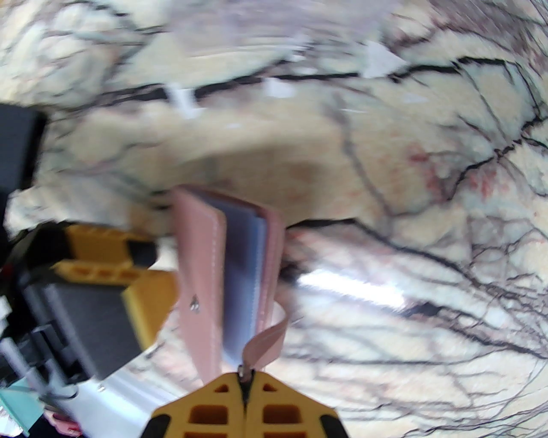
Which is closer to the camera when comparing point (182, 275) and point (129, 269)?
point (129, 269)

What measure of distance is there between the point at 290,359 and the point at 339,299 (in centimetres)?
5.9

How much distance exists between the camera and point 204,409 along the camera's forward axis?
67 mm

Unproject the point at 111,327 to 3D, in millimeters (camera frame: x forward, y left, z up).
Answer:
(108, 59, -46)

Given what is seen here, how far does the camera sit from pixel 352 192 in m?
0.14

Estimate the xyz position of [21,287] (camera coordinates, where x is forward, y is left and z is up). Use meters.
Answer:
(0.102, 0.111, -0.032)

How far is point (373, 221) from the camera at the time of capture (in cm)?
13.6

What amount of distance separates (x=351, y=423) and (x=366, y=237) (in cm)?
15.9

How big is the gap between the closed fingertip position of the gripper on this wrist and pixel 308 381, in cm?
11.4

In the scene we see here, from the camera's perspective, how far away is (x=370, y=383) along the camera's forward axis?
15.9 cm

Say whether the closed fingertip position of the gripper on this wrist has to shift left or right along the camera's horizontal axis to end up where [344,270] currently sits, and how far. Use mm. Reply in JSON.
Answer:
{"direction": "right", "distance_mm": 50}

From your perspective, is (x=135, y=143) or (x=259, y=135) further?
(x=135, y=143)

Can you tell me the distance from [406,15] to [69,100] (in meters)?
0.25

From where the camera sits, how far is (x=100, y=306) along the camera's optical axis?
10.3 cm

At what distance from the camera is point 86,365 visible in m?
0.11

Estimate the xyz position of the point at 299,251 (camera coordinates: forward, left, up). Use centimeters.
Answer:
(15.5, -2.8, -1.7)

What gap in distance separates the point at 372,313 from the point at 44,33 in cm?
39.4

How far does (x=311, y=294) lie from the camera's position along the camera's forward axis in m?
0.16

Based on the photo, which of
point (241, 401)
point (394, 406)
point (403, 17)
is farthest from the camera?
point (394, 406)

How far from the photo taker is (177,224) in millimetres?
159

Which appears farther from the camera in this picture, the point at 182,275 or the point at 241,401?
the point at 182,275

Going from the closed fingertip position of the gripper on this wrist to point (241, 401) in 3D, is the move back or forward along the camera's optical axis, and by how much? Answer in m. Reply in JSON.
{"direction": "back", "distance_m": 0.023}

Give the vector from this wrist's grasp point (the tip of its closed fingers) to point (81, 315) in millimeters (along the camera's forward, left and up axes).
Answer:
(9, 71, 10)

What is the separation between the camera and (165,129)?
6.55 inches

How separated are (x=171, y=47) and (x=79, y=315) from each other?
0.520ft

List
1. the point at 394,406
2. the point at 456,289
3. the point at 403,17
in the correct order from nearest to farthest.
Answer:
the point at 403,17 → the point at 456,289 → the point at 394,406

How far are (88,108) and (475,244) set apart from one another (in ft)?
0.91
